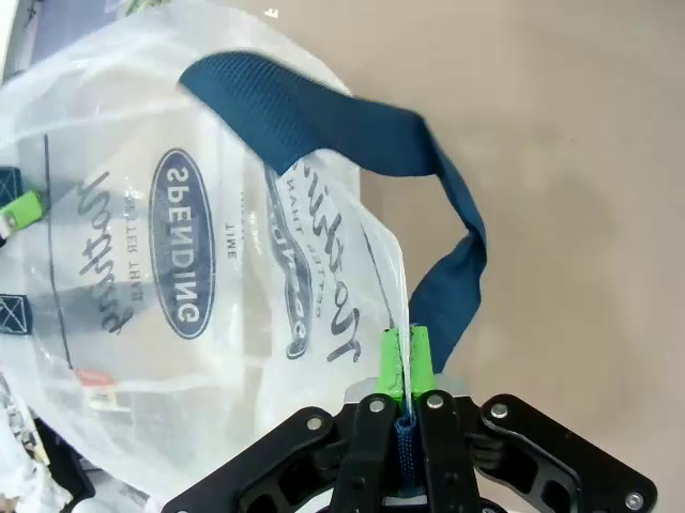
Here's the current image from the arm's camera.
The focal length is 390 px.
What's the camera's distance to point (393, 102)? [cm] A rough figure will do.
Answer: 33 cm
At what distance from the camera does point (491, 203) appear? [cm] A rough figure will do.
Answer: 32 cm
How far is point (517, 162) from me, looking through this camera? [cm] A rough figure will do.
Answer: 30 cm
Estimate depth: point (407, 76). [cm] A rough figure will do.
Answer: 33 cm
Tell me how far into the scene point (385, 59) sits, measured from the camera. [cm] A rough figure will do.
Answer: 33 cm
